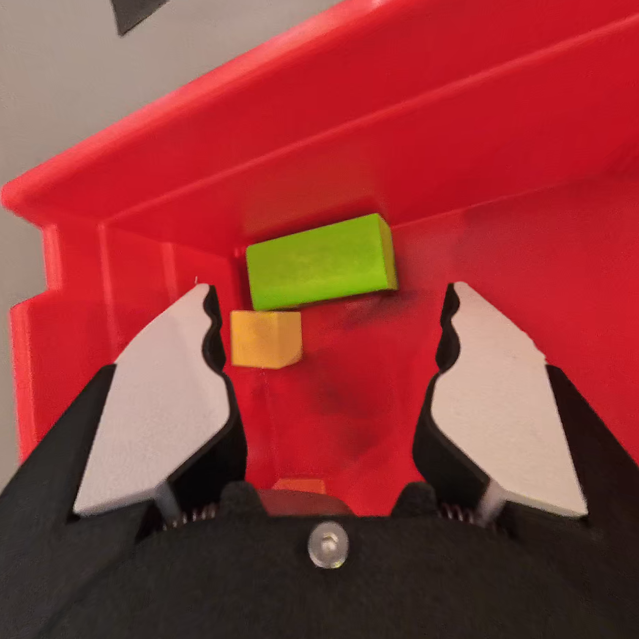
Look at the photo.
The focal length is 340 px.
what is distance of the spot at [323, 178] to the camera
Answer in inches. 4.3 in
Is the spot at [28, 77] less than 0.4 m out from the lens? Yes
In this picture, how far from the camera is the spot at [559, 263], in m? 0.131 m
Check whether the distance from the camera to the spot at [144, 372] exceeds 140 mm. No
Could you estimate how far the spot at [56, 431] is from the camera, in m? 0.072 m
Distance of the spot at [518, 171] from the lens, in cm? 11.7 cm
